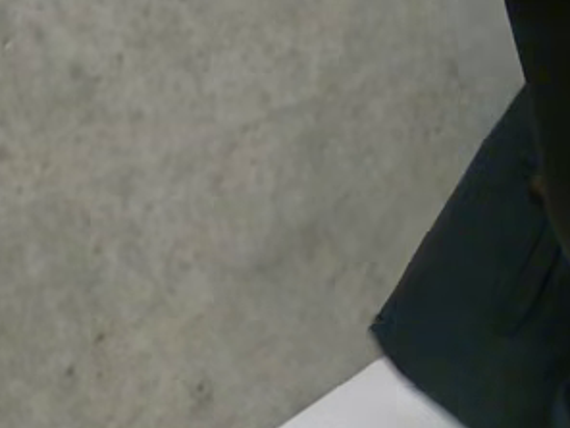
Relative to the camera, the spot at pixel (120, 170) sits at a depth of 27.1 inches.
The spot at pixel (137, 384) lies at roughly 27.2 inches from the camera.
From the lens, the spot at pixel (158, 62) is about 28.3 inches away.
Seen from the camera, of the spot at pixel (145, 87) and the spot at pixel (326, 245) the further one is the spot at pixel (326, 245).
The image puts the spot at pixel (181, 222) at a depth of 28.6 inches.
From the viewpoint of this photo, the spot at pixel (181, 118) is 28.8 inches away.
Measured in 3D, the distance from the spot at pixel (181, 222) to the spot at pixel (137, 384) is 6.1 inches.
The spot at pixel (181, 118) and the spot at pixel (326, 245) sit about 8.6 inches from each other.
